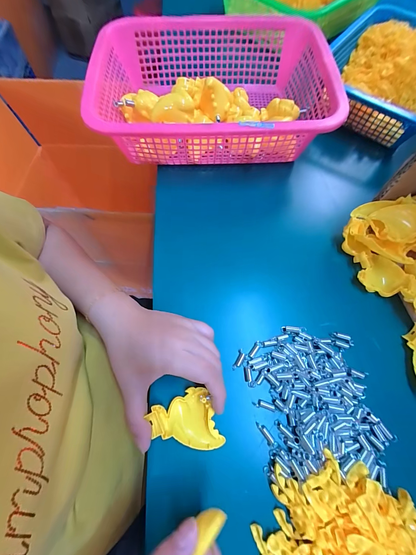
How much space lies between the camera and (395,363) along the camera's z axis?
0.927ft

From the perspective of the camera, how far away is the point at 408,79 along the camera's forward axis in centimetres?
41.1

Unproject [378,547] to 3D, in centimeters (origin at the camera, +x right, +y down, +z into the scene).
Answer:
(13.7, 21.7, 18.9)

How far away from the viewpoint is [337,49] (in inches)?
16.43

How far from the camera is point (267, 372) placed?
0.870ft

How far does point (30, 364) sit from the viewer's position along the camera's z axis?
0.181 metres

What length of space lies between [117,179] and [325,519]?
95.4 cm

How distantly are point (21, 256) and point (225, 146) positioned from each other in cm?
28.4

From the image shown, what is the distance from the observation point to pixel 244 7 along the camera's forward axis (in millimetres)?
496

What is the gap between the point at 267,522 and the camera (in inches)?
8.74

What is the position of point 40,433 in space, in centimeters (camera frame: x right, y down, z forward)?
(-12.7, 11.8, 17.8)

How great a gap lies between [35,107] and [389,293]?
89.5 cm

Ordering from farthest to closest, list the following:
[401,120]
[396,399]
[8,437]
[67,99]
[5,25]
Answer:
[5,25] > [67,99] > [401,120] > [396,399] > [8,437]

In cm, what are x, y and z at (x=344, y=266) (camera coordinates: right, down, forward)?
(19.2, -1.5, 33.1)

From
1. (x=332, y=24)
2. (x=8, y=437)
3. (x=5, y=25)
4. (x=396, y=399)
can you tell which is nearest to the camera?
(x=8, y=437)

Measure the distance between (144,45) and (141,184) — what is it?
0.473 metres

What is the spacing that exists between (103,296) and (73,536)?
0.229 m

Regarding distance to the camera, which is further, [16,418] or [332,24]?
[332,24]

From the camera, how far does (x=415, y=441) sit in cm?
25.8

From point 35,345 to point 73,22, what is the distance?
212.5 centimetres

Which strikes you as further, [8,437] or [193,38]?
[193,38]

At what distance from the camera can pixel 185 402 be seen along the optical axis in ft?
0.834

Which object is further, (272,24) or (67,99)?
(67,99)
